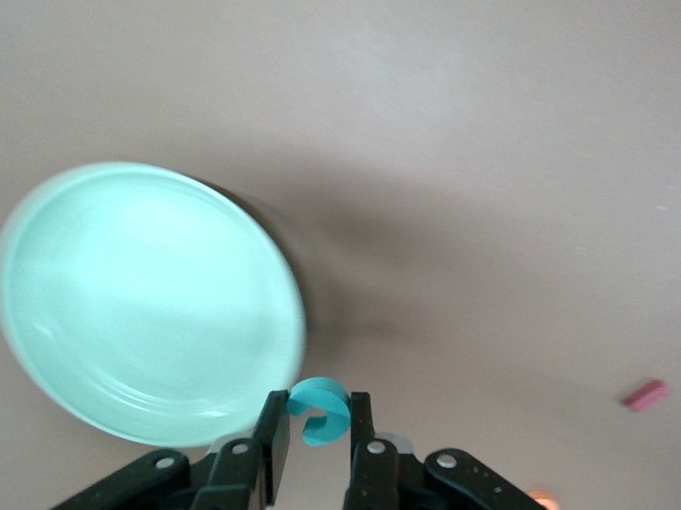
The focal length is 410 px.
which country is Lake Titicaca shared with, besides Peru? Bolivia
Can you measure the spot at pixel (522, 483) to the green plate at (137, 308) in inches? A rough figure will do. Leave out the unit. 13
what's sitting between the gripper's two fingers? A small teal curved piece, shaped like a hook or curl, is between the fingertips.
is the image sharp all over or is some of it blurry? It's a bit soft overall, and the left edge of the round dish is noticeably blurry.
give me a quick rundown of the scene A black two-fingered gripper holds a small teal curled piece over a plain beige-grey surface. A large pale mint round dish is on the left, and a small pink piece lies off to the right. Part of something orange peeks out from behind the gripper at the bottom.
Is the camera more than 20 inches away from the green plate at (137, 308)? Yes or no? No
